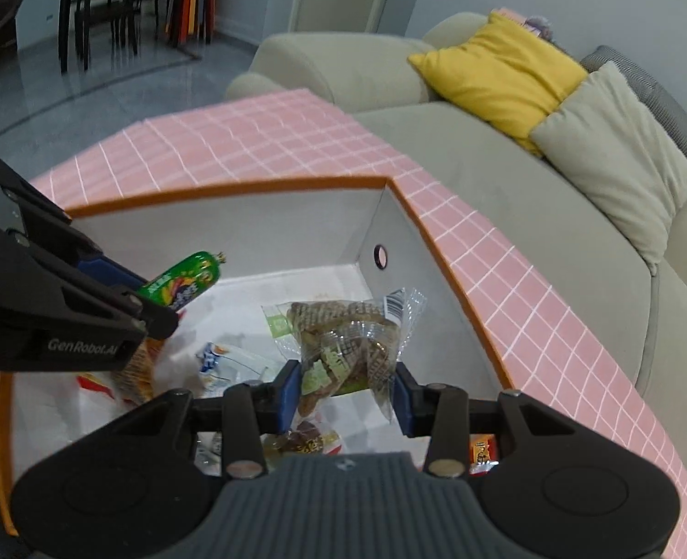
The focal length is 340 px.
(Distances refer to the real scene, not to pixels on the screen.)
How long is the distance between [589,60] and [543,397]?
40.03 inches

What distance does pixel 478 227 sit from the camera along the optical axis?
457 mm

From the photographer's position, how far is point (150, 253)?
252 mm

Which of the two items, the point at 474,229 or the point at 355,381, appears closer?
the point at 355,381

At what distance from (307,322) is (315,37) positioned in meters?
0.809

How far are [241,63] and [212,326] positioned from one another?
1.998 metres

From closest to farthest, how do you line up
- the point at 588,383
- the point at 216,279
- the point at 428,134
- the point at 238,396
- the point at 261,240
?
the point at 238,396
the point at 216,279
the point at 261,240
the point at 588,383
the point at 428,134

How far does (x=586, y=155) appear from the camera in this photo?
59.1 cm

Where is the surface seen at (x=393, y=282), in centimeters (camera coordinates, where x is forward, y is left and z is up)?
(30.0, -4.4, -0.3)

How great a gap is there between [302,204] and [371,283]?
0.109 meters

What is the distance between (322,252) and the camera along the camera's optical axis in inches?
13.04

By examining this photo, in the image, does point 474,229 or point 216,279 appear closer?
point 216,279

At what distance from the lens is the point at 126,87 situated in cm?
136.2

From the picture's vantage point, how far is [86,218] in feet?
0.646

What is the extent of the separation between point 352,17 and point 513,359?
2735mm

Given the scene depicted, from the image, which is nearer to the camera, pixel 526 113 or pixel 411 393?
pixel 411 393

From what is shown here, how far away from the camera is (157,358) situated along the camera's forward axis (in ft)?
0.838

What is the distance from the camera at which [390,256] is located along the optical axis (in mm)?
298

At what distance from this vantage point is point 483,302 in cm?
37.4

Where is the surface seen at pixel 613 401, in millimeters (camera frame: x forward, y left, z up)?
(322, -348, -154)

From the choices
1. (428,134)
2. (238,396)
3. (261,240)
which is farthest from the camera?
(428,134)

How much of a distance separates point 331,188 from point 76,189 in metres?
0.355

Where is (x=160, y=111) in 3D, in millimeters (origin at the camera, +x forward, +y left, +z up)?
(1236, 808, 746)
